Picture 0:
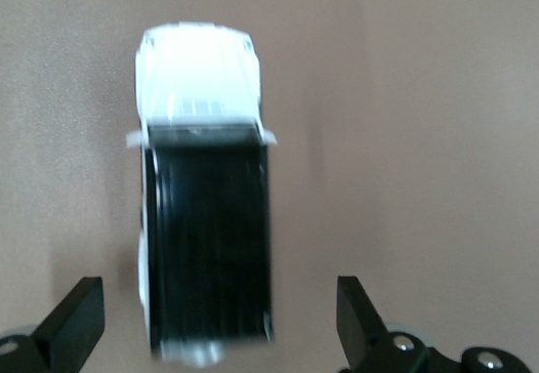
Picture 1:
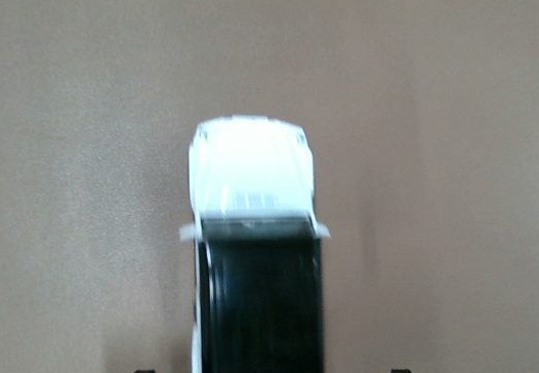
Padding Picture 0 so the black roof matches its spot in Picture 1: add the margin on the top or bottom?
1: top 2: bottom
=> 1
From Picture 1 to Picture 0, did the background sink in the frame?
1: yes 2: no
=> 2
